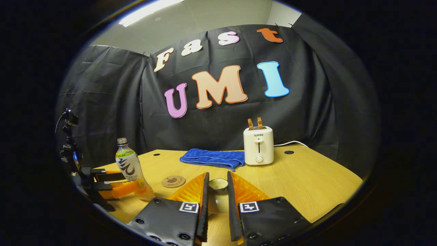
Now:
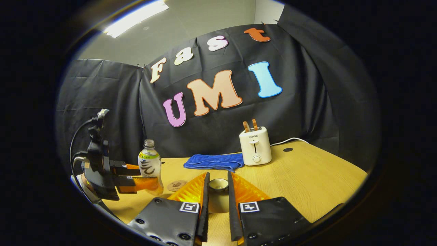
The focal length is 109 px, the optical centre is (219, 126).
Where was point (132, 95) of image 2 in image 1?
[134, 82]
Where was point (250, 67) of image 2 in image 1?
[259, 65]
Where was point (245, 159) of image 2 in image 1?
[247, 157]
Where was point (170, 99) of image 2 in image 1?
[172, 89]
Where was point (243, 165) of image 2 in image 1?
[244, 164]
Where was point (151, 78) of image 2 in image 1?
[155, 66]
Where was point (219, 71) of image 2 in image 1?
[227, 65]
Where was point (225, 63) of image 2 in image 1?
[234, 58]
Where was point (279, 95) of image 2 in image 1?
[286, 97]
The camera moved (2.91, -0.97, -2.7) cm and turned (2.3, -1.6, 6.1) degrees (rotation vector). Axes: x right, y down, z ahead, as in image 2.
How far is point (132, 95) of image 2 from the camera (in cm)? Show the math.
Match in image 1: (134, 82)
Lens distortion: too large to triangulate
Depth ~ 101.3 cm
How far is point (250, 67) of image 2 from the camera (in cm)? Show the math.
Match in image 1: (259, 65)
Lens distortion: too large to triangulate
Depth ~ 70.4 cm
